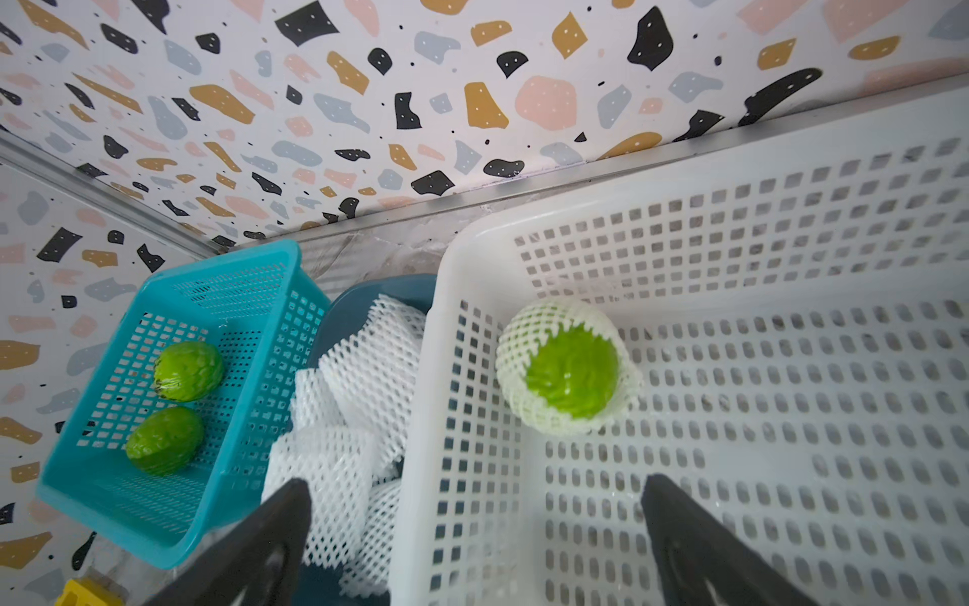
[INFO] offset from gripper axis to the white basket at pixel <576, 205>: Right: 2.3 inches / up: 1.7 inches
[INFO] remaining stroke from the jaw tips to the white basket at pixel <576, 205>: 5.8 inches
